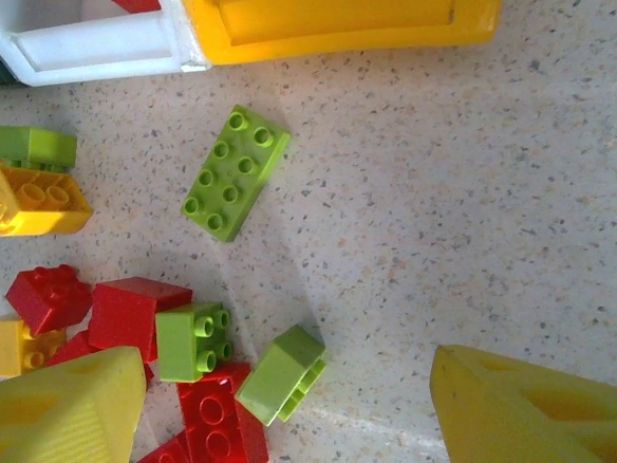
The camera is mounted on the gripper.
Which side of the fingers is the yellow brick @ (7, 351) on, and how far over?
A: 154 millimeters right
B: 154 millimeters left

B

Looking down from my wrist, is the lime green brick @ (192, 341) off to my left?
A: Yes
B: No

A

Need depth of the yellow brick @ (7, 351) from the camera.
A: 118 millimeters
B: 229 millimeters

B

How far in the gripper's pointing direction does the lime green brick @ (192, 341) lie beyond the fingertips?
A: 75 millimeters
B: 24 millimeters
C: 42 millimeters
D: 133 millimeters

A

